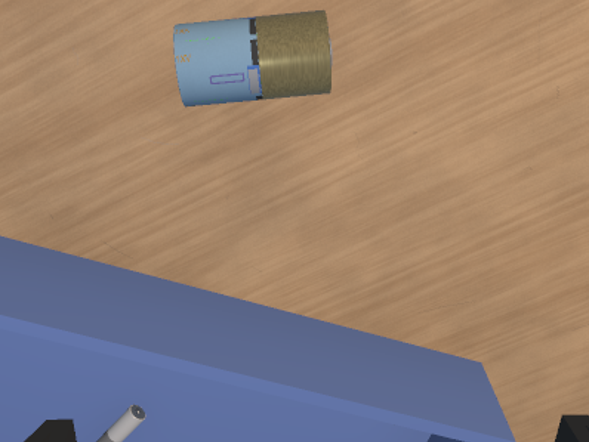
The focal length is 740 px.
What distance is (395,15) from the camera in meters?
0.32

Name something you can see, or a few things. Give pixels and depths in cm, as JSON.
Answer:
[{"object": "battery", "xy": [253, 58], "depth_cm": 29.2}]

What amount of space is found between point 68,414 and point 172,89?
19.5cm

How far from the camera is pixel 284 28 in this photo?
293 mm

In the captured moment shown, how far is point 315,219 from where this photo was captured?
1.178ft

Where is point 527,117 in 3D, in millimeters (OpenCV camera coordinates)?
(105, -46, 342)

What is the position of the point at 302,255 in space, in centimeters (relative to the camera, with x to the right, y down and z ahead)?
(0.4, 1.7, 36.7)

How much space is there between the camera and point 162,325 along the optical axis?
0.33 meters

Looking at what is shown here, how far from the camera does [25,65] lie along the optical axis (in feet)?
1.05

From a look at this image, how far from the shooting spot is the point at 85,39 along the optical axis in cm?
31.8

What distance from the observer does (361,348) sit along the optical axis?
0.37 metres

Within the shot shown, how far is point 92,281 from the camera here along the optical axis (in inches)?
13.65
